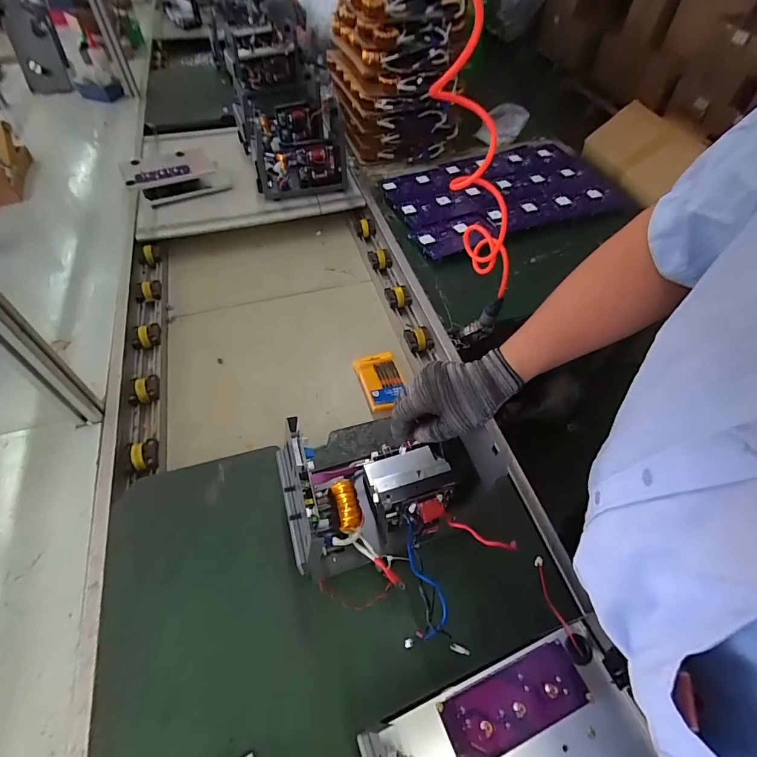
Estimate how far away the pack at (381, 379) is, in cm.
85.8
